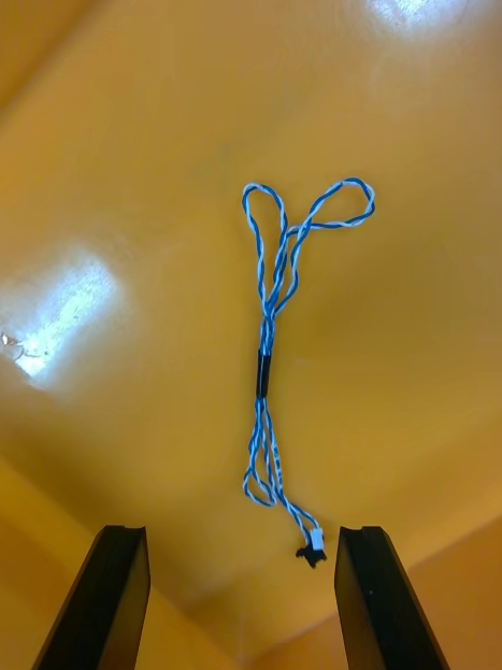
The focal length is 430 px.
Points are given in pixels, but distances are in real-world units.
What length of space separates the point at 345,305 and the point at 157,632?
0.183 metres

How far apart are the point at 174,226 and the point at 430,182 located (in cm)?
9.5

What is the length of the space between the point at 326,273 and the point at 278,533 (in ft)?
0.415

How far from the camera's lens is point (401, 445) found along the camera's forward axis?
0.614 feet

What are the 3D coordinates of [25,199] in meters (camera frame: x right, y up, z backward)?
(-0.085, 0.051, -0.157)

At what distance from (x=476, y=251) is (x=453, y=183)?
0.027 meters

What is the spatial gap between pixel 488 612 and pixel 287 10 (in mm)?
242

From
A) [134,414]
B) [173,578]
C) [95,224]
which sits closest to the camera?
[95,224]

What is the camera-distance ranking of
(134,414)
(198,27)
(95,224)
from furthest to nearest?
(134,414), (95,224), (198,27)

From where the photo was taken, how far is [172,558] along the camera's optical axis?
210 mm

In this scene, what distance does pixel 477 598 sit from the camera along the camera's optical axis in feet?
0.600

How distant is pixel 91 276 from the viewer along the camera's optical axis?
0.166m

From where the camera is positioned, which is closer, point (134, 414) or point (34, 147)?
point (34, 147)

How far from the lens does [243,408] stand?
0.599 ft

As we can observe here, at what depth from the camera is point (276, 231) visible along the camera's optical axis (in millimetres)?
159

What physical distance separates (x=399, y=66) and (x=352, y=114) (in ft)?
0.069

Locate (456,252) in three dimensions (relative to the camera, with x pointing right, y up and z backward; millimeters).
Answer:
(78, 31, -161)

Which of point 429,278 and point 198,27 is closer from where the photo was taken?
point 198,27

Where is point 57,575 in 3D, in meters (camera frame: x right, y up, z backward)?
(-0.085, -0.105, -0.183)

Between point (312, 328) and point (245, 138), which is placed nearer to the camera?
point (245, 138)

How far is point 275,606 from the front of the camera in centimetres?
21.8

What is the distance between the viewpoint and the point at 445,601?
7.51 inches

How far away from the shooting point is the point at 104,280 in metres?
0.166
